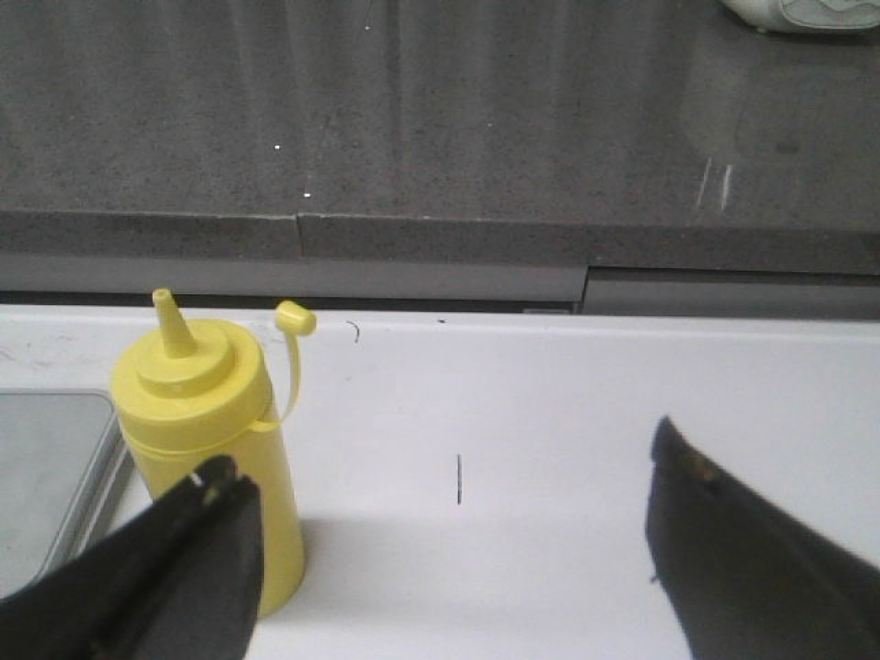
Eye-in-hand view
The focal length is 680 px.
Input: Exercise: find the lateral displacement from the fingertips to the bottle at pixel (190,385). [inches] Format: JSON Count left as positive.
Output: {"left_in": 3.9}
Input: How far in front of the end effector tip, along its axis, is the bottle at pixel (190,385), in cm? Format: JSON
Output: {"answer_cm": 13.6}
